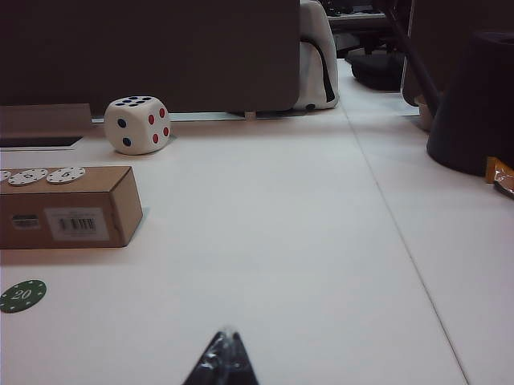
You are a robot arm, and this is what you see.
Query: Does reaching the green chip at x=27, y=293 mean moving the hand left or right?
Result: left
Query: Do we move right or left to line up with the white chip at x=65, y=176?
Result: left
Query: In 3D, how far are the fingertips from the box at x=91, y=212? Measure in centimetres. Number only.
Result: 32.1
Query: find the forward offset of the green chip at x=27, y=293 from the fingertips along the approach axis
Measure in centimetres. Number only.
Result: 17.0
Query: what's the forward distance to the white chip at x=65, y=176 from the fingertips along the approach axis
Measure in centimetres. Number only.
Result: 27.6
